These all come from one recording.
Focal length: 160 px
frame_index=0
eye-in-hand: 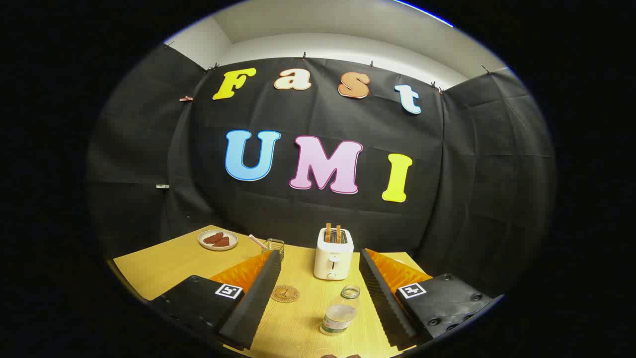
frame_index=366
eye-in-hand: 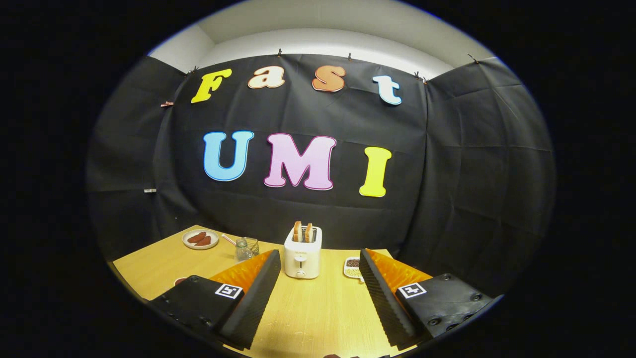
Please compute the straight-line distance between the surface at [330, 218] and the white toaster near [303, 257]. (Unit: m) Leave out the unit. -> 0.386
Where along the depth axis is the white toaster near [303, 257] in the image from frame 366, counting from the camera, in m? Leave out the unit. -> 0.471
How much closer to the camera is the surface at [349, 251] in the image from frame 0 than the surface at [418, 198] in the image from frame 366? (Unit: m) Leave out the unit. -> 0.420
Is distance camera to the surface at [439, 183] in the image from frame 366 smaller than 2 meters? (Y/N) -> Y.
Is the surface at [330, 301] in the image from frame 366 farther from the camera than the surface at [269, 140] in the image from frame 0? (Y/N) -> N.
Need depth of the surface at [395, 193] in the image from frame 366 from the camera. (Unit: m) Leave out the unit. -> 0.869
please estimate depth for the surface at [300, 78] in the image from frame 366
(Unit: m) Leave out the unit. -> 0.785
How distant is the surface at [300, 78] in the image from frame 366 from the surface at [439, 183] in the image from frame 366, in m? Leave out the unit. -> 1.125
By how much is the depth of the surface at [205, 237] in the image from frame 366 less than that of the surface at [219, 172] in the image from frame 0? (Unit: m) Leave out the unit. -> 0.190
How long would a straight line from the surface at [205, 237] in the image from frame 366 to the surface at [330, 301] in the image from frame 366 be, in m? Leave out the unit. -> 0.693
